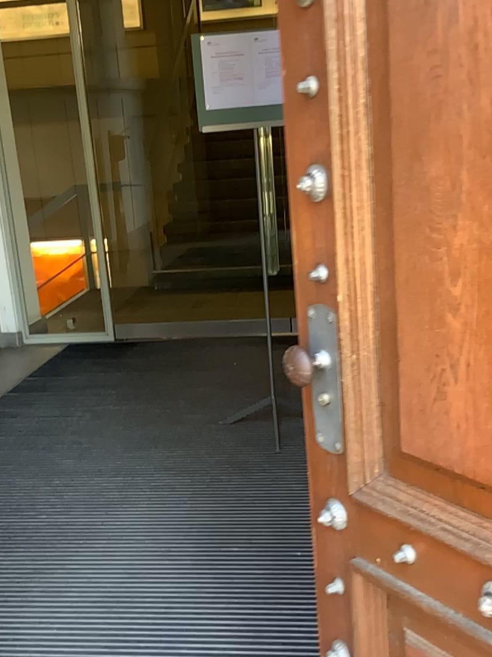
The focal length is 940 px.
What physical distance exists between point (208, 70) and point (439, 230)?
300 cm

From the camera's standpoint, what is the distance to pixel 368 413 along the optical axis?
1.61m

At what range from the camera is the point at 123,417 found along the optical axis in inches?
184

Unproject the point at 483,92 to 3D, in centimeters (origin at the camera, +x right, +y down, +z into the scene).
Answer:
(31, -31, 125)

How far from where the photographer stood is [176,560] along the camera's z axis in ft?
10.6

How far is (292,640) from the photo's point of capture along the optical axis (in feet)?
8.86

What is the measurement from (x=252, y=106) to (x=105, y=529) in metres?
1.95

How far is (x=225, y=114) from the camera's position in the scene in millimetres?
4217

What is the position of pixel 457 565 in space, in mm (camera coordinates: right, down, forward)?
(332, 372, 1474)

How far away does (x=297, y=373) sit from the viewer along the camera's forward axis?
1.71 metres

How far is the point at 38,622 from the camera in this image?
9.46 feet

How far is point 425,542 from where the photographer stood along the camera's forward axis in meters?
1.53

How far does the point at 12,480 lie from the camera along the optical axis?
13.2 feet

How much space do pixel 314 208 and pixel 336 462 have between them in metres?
0.45

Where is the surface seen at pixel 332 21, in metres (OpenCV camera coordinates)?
(0.13, -0.46, 1.45)
